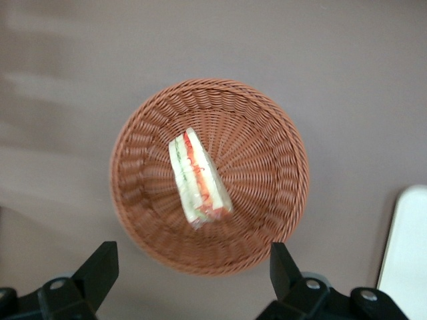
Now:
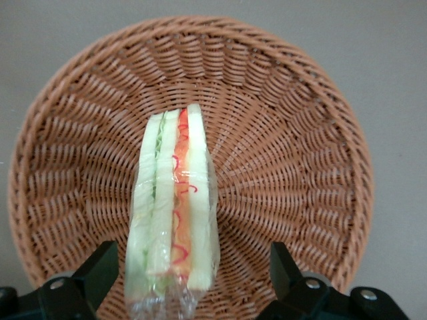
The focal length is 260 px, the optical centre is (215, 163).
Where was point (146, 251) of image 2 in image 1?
[190, 202]
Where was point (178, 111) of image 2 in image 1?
[182, 134]
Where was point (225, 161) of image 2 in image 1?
[217, 151]
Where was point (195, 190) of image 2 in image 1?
[203, 169]
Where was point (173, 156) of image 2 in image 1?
[187, 158]
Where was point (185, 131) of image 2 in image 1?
[189, 143]
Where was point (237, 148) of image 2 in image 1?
[222, 142]
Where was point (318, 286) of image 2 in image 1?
on the gripper
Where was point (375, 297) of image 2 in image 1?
on the gripper
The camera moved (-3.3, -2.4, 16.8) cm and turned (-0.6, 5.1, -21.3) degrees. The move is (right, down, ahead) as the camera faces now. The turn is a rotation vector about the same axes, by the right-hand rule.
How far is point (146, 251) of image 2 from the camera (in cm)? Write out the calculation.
Same point in image 1: (190, 202)
Lens distortion: small
Corrected for the turn = (190, 202) rotated by (0.6, -5.1, 21.3) degrees = (155, 184)
Parallax in y = 184 - 251 = -67 px
Pixels from centre = 184 - 163 = 21 px
Depth = (focal length * move down - pixels from centre * move ahead) / parallax = (260 * (-2.4) - 21 * 16.8) / (-67) = (-624 - 352.8) / (-67) = -976.8 / (-67) = 14.6 cm
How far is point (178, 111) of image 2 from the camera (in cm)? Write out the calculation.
Same point in image 1: (182, 134)
Lens distortion: small
Corrected for the turn = (182, 134) rotated by (0.6, -5.1, 21.3) degrees = (172, 116)
Parallax in x = 172 - 178 = -6 px, too small to triangulate
Estimated depth ≈ 19.0 cm
